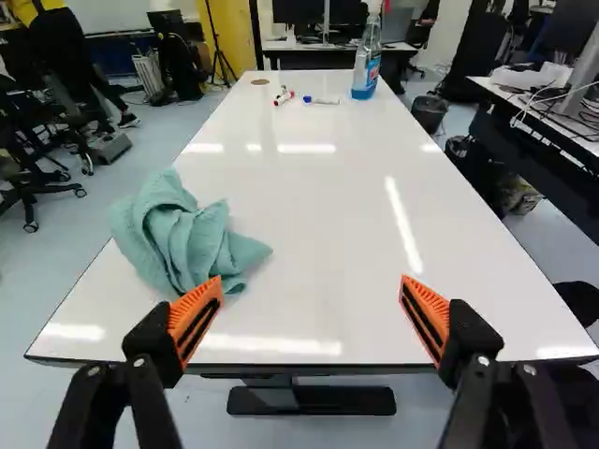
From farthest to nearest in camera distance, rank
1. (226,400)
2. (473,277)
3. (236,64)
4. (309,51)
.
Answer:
1. (236,64)
2. (309,51)
3. (226,400)
4. (473,277)

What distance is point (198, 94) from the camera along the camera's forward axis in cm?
321.4

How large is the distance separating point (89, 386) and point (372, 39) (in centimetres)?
89.2

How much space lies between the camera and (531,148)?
2.291 ft

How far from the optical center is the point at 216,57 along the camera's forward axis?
341.1cm

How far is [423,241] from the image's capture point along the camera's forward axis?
0.317m

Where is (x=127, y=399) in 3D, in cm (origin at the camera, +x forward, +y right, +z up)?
(10.6, -8.8, -8.0)

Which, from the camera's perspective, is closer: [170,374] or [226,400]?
[170,374]

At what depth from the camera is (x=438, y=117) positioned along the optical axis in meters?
1.943

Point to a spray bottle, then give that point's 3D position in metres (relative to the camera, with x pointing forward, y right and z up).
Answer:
[366,66], at (0.689, 0.178, 0.522)

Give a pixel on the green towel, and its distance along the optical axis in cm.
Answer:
[178,234], 23.8 cm

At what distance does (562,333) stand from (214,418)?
1.001 metres

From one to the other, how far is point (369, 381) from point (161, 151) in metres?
2.494

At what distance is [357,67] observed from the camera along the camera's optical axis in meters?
0.702

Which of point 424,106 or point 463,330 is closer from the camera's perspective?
point 463,330

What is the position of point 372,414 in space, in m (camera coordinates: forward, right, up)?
(0.783, 0.225, -0.634)

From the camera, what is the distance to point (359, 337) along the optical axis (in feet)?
0.737

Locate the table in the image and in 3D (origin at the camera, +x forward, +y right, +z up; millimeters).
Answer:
[310,196], at (386, 2, 65)

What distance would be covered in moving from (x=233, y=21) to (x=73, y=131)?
2840mm

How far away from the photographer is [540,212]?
1.520m
